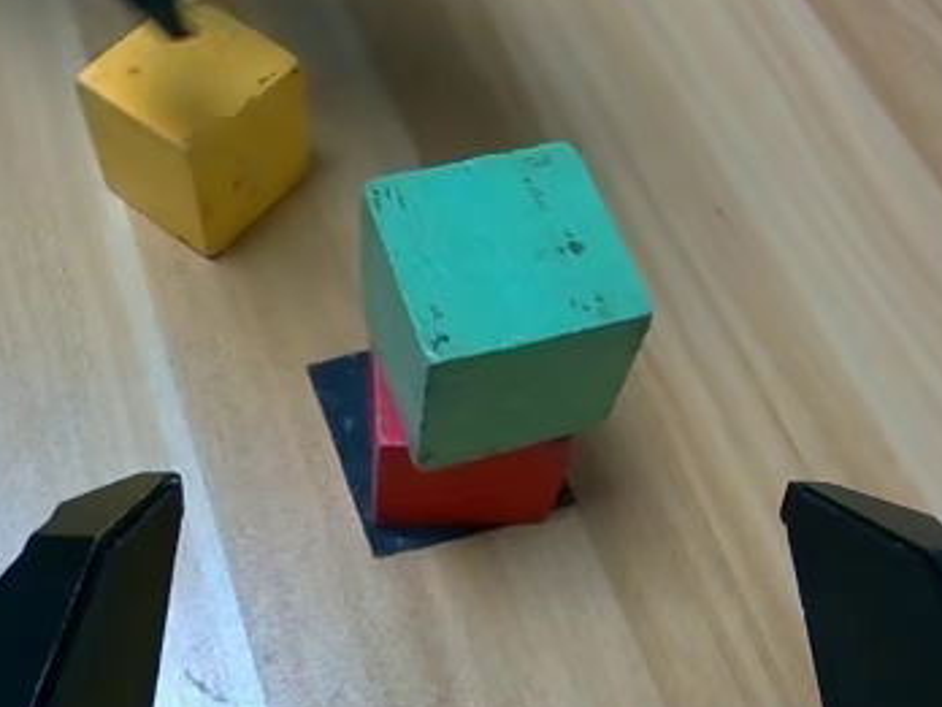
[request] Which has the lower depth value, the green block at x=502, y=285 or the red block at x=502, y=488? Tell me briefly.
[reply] The green block is closer to the camera.
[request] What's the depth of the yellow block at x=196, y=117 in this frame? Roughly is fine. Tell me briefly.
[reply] Depth: 26 cm.
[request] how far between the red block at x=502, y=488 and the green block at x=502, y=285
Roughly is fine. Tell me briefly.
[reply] 6 cm
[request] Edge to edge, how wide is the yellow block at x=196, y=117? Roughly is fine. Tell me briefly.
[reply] My estimate is 5 cm.
